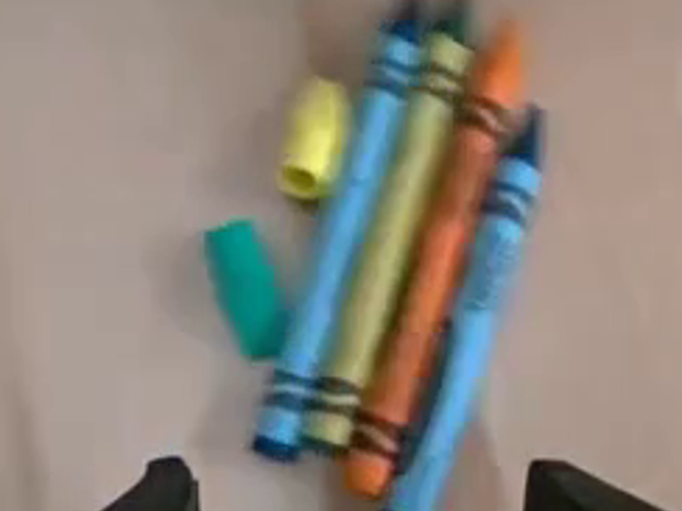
what depth is the green stub located at column 250, row 286 at
Tell me briefly.
Estimated at 6.4 inches.
the depth at point column 381, row 71? Tell me briefly.
Approximately 6.7 inches.
What's the camera's distance to point column 635, row 504? Tell me briefly.
Maybe 3.6 inches.
Let me check the distance from the yellow stub located at column 317, row 138 to the green stub located at column 250, row 286. Tell me briefly.
It comes to 1.2 inches.
Determine the distance from point column 381, row 71 to point column 635, row 504. Tell me briefly.
Roughly 4.0 inches.
camera to the yellow stub located at column 317, row 138 distance pls
Tell me briefly.
The camera is 6.6 inches from the yellow stub located at column 317, row 138.
